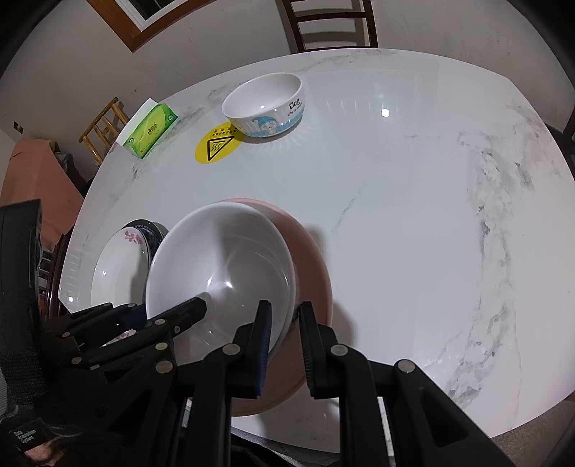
**How far does the point at <343, 130> lie from the point of view of this shot? A rough figure will do.**
10 inches

**How far does the point at <383, 171> lie from the point of view of this shot? A rough figure will do.**
9 inches

**How far does the point at <119, 236> lie from the point of view of this shot? A rough figure will do.**
10 inches

**How far does the point at <274, 88> lie from the point of view of this shot? A rough figure will do.**
11 inches

**How far does the point at <210, 278> lie from the point of view of this shot? A rough figure will do.**
7 inches

**How far does the point at <178, 258> lie from the point of view of this shot? A rough figure will do.**
6 inches

**Determine whether the point at <457, 230> is located at a distance greater than 10 inches from the camera. (yes/no)**
no

